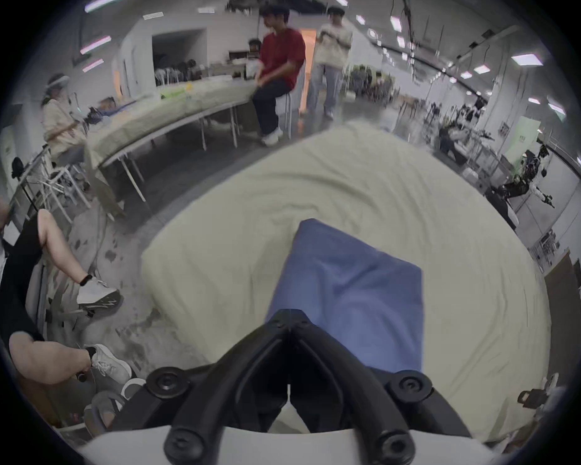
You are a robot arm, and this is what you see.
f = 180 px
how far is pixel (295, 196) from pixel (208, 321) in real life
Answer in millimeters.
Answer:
264 millimeters
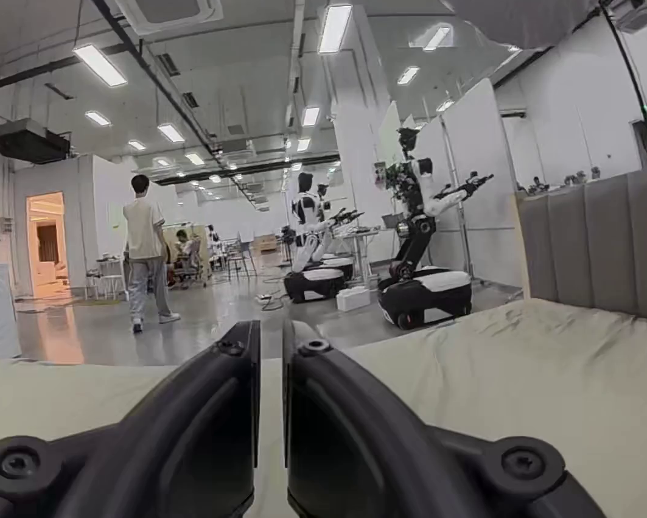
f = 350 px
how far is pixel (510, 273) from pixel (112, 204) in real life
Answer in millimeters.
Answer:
7770 millimeters
